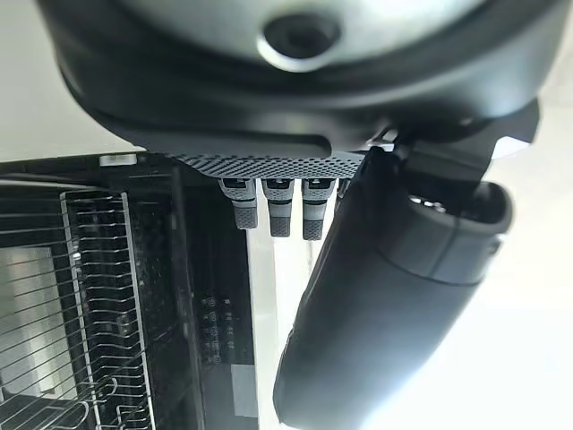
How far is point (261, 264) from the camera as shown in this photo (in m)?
0.402

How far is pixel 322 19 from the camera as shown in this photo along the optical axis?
0.038m

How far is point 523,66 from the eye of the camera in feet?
0.145

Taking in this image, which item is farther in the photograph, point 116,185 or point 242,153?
point 116,185

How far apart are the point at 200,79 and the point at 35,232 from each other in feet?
1.973

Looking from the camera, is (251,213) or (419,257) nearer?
(419,257)

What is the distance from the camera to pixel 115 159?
17.07 inches

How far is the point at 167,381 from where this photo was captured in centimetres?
49.6

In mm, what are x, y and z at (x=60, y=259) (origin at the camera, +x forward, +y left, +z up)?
(473, 414, -58)

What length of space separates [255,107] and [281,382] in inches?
3.62

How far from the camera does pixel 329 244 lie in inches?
2.83

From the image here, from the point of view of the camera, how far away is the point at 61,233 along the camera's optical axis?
0.463 metres

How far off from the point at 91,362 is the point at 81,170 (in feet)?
1.126

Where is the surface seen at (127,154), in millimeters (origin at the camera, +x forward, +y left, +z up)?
(431, 271, 112)

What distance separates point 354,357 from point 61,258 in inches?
23.03

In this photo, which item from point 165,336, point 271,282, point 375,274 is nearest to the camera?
point 375,274

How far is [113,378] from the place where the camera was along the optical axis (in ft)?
1.637

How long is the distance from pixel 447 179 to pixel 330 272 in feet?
0.112

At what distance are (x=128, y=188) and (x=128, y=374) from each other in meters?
0.336

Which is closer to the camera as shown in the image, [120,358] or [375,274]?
[375,274]

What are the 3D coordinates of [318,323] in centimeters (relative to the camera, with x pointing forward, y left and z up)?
(7.6, -0.5, -2.7)

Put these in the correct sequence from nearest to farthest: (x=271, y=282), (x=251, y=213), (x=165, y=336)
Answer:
(x=251, y=213)
(x=271, y=282)
(x=165, y=336)

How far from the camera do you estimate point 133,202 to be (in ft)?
1.467
